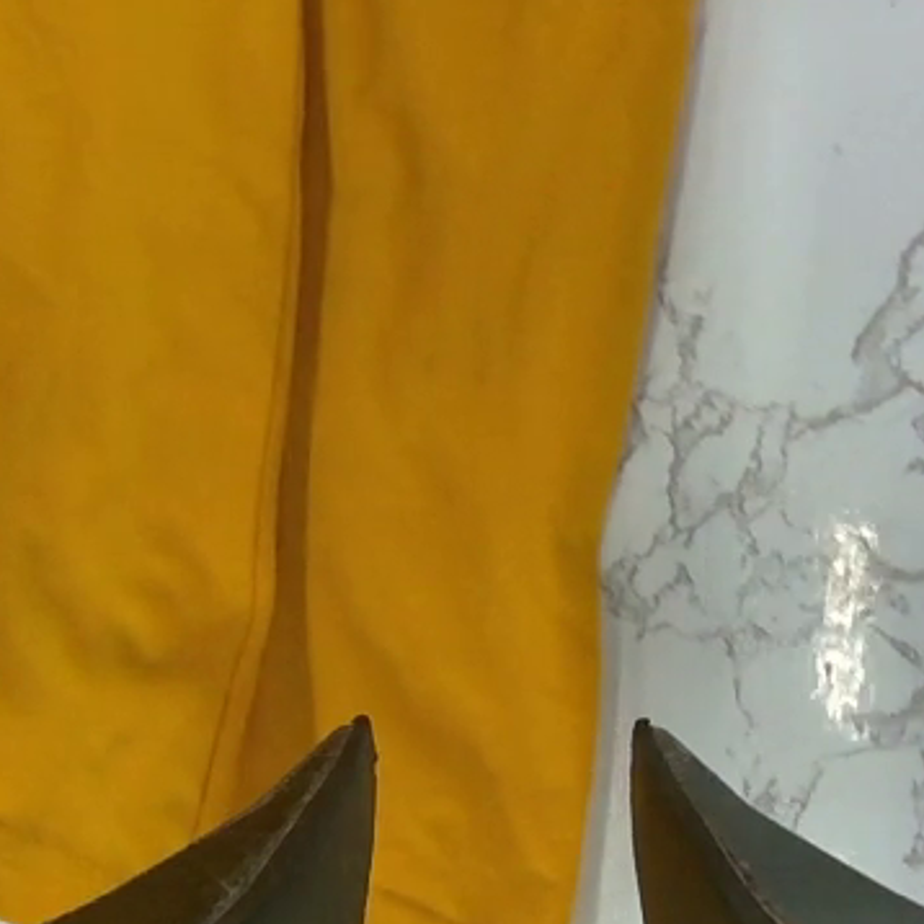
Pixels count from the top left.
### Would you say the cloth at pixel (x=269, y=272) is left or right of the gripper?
left

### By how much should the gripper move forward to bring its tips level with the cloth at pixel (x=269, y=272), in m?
0.108

